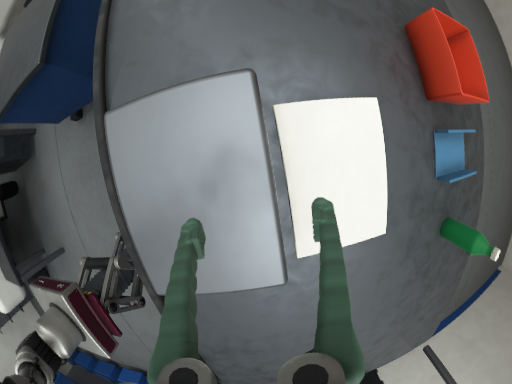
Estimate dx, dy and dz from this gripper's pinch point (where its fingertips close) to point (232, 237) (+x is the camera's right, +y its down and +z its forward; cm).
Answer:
(-3.0, 3.2, 7.0)

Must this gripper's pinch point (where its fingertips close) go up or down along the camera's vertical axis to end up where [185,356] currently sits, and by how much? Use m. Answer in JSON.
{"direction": "down", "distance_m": 0.029}

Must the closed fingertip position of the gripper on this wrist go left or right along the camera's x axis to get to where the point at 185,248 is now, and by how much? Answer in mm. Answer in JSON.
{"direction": "left", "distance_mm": 48}

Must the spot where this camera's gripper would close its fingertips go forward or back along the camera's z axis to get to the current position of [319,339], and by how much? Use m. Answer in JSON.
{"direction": "back", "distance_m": 0.125}

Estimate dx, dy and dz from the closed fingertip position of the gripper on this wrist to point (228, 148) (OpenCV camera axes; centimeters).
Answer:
(-3.2, -7.5, 4.6)

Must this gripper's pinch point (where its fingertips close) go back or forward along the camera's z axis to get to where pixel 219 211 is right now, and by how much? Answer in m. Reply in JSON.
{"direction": "forward", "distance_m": 0.062}

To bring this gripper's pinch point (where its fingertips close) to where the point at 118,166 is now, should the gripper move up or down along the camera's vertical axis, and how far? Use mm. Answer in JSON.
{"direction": "up", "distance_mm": 59}

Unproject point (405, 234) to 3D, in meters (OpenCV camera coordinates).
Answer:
(0.388, 0.110, 0.399)

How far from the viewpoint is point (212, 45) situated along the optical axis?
0.297m

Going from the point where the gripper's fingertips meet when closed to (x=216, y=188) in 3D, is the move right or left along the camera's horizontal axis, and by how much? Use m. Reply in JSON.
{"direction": "left", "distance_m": 0.047}

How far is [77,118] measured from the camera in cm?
108.1

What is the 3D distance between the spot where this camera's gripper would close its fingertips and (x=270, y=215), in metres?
0.067

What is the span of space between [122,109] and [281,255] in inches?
11.37

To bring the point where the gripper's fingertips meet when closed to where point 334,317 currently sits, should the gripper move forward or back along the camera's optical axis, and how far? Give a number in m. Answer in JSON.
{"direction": "back", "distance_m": 0.118}

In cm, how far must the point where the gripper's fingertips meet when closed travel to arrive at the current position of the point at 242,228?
7.3

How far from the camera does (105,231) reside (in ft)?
4.491

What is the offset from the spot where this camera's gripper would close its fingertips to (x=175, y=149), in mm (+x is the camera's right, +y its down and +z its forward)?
(-96, -76, 44)

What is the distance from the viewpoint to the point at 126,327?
166.5 centimetres

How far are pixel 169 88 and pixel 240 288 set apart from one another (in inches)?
11.19

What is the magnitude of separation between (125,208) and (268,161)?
0.203m
